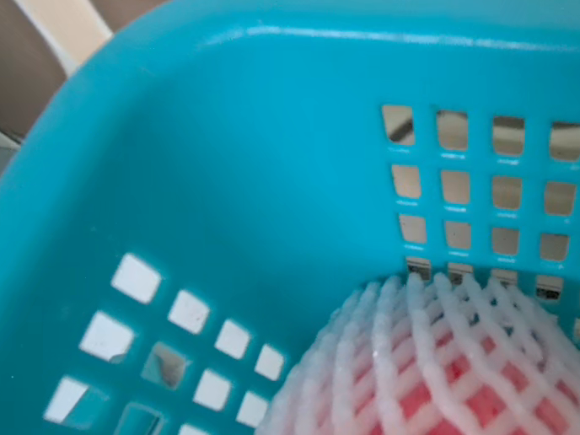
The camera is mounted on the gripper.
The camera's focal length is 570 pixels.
[request] From the camera, how far is the spot at (332, 214) (centimeters)? Answer in JSON.
[reply] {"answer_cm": 12.6}
[request] Estimate the distance between the camera and the spot at (375, 110). Give it in centimeters. Answer in JSON.
[reply] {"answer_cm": 10.0}
[request] Of the two, the spot at (18, 314) and the spot at (4, 93), which is closest to the camera? Answer in JSON.
[reply] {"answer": "spot at (18, 314)"}
[request] From the camera, how far is the spot at (352, 119) (centimeters)? Answer in JSON.
[reply] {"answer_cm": 10.4}
[request] what depth is the spot at (81, 419) at
Give it in centimeters. Answer in JSON.
[reply] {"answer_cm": 10.9}
